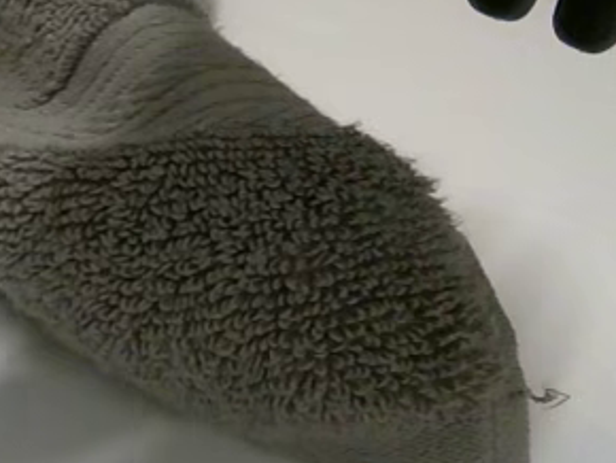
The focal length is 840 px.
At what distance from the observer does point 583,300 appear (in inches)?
13.17

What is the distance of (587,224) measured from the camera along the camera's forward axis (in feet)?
1.25

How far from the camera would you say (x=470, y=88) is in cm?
45.1

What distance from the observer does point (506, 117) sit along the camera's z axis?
1.437 ft

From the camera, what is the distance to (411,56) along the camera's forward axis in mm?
459

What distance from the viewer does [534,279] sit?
1.114ft

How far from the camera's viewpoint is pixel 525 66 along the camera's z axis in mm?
489

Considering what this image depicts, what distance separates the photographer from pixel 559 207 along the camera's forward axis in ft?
1.27

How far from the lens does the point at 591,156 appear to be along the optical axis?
432 mm
